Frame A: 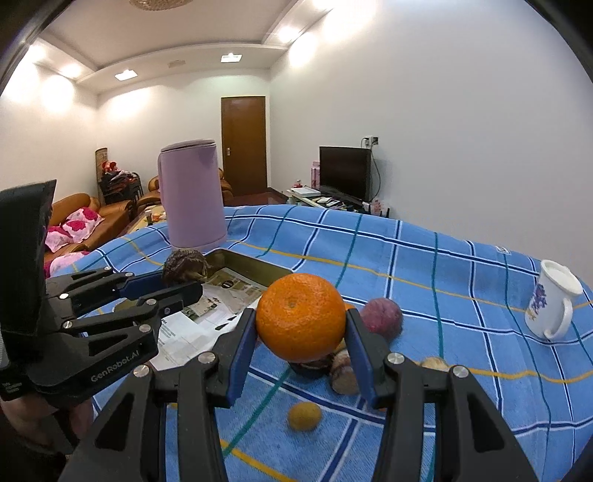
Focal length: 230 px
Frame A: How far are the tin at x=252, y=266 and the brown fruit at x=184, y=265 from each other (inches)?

I'd say 6.7 inches.

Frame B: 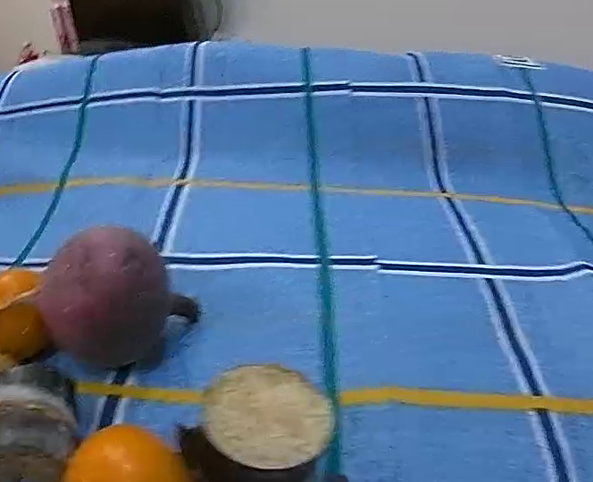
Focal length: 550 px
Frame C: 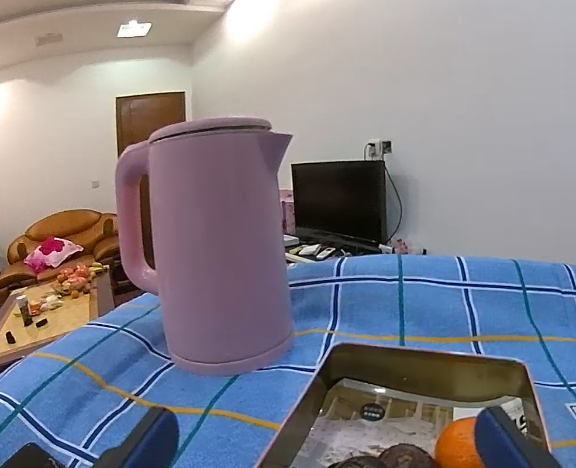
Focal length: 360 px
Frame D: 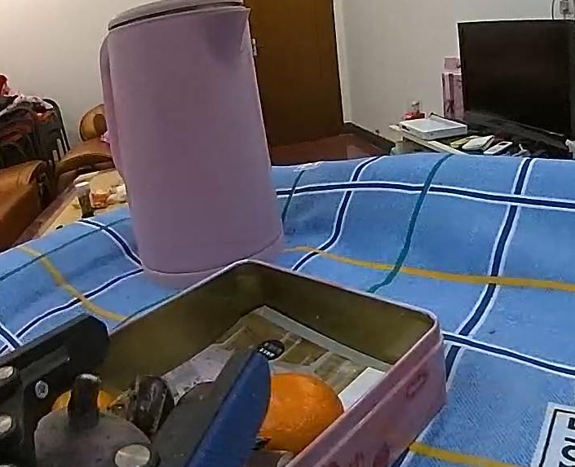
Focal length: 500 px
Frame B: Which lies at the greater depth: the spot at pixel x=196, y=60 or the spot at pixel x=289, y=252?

The spot at pixel x=196, y=60 is deeper.

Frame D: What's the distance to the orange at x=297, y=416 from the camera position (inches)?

7.7 inches, roughly.

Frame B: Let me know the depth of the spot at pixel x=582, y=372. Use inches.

Maybe 7.3 inches.

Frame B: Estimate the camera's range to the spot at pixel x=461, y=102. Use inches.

Somewhere near 13.2 inches.

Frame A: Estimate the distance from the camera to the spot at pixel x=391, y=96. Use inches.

Approximately 52.6 inches.

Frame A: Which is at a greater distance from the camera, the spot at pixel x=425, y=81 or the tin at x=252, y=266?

Probably the spot at pixel x=425, y=81.

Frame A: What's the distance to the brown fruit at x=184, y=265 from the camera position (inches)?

Its depth is about 6.1 inches.

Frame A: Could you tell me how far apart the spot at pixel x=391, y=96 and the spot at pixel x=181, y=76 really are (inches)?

The distance is about 154.4 inches.

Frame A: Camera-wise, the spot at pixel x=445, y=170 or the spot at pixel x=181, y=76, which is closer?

The spot at pixel x=445, y=170, by the look of it.

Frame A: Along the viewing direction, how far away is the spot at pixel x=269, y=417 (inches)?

Maybe 6.2 inches.

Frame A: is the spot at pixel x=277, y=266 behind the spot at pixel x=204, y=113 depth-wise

No

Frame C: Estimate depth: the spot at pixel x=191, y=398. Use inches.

I'd say 10.6 inches.

